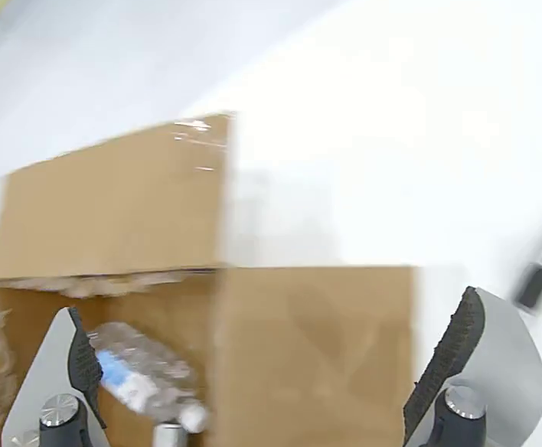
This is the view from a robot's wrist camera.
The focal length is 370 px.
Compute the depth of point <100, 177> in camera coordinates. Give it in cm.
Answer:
32.0
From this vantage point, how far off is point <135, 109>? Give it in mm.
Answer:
1549
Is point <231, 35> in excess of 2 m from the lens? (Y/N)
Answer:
N
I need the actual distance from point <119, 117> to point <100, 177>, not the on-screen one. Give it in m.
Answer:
1.412
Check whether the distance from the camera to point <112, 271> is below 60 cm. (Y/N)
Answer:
Y
